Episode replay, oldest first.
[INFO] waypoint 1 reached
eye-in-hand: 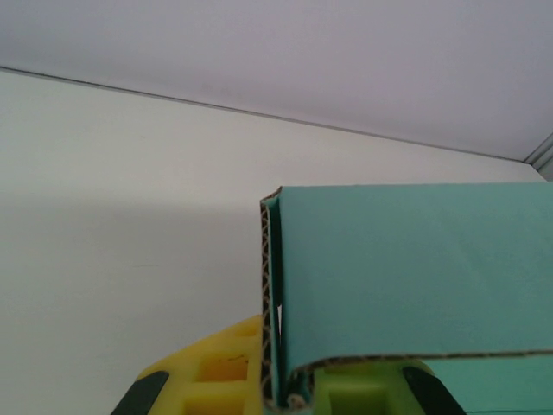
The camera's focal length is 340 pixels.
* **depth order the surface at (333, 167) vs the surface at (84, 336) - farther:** the surface at (333, 167)
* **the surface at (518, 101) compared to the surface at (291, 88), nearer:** the surface at (291, 88)
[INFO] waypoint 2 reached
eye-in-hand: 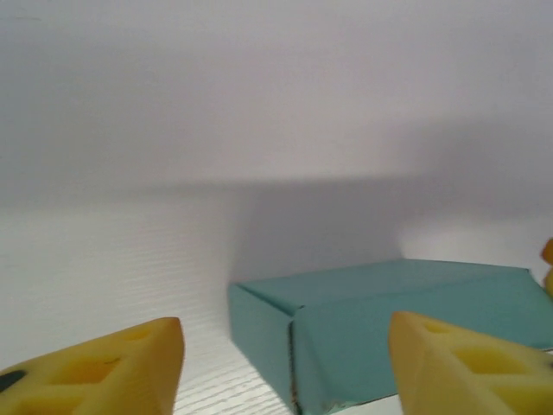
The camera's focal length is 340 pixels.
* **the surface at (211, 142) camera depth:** 23.2 cm
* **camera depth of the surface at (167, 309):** 21.1 cm
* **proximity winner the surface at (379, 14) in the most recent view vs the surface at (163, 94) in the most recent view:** the surface at (163, 94) in the most recent view
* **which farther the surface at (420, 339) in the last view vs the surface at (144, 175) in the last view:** the surface at (144, 175) in the last view
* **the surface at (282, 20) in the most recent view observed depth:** 26.4 cm
